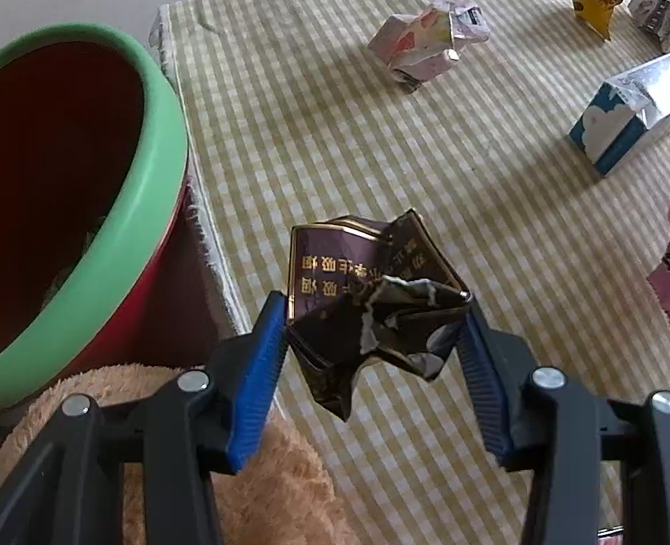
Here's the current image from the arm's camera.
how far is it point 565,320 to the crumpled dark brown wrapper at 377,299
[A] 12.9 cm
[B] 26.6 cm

A

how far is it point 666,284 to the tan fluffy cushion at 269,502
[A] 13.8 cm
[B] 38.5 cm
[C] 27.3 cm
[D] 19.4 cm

D

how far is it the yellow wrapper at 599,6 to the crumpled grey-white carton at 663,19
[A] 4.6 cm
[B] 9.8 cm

B

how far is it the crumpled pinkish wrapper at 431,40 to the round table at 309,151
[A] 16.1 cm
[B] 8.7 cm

B

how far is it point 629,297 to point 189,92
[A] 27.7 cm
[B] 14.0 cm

A

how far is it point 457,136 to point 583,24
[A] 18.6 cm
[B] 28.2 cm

A

